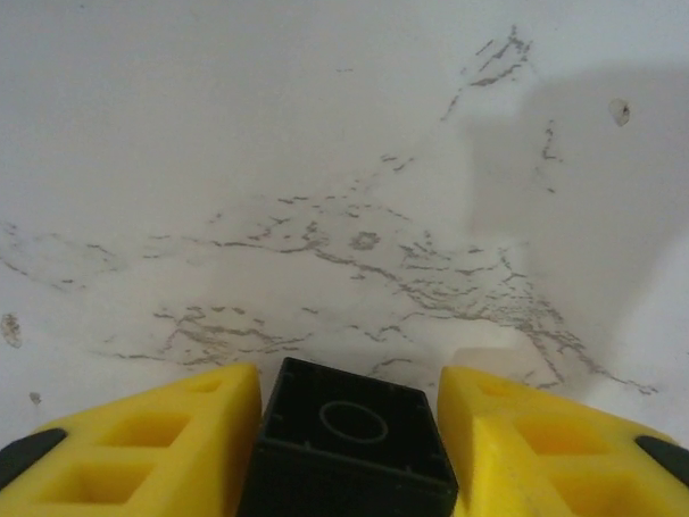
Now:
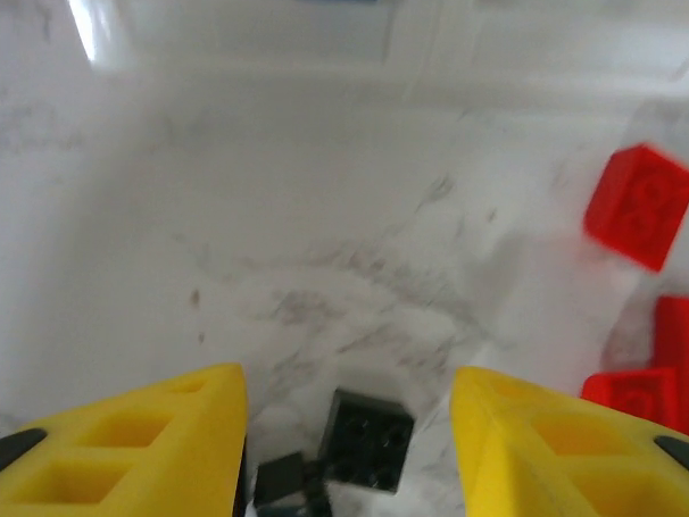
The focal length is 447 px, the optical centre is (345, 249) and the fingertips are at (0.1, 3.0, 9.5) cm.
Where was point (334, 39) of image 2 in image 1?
out of view
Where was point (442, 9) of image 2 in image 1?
out of view
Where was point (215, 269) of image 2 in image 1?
[42, 268]
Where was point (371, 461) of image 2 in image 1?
out of view
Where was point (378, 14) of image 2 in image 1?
out of view
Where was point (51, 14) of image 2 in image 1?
out of view
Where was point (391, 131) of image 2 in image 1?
out of view
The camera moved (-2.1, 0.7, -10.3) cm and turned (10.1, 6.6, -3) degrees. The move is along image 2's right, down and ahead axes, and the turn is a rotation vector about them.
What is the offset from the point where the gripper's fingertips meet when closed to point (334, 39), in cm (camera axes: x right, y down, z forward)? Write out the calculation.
Same point in image 1: out of view, so can't triangulate
Depth by eye ≈ 17.0 cm
Right of the camera = (x - centre x) · depth / focal length = (334 - 345) · 17.0 / 447 = -0.4 cm
Down from the camera = (y - centre y) · depth / focal length = (39 - 249) · 17.0 / 447 = -8.0 cm
Offset = (right, down, depth) - fingertips = (-0.4, -8.0, 17.0) - (0.1, 3.0, 9.5) = (-0.5, -11.0, 7.5) cm
Would closing now pinch that exact spot? no
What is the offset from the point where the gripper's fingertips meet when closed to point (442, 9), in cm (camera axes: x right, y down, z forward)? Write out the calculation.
Same point in image 1: out of view, so can't triangulate
Depth by eye ≈ 15.0 cm
Right of the camera = (x - centre x) · depth / focal length = (442 - 345) · 15.0 / 447 = 3.3 cm
Down from the camera = (y - centre y) · depth / focal length = (9 - 249) · 15.0 / 447 = -8.1 cm
Offset = (right, down, depth) - fingertips = (3.3, -8.1, 15.0) - (0.1, 3.0, 9.5) = (3.2, -11.1, 5.5) cm
Would closing now pinch that exact spot? no
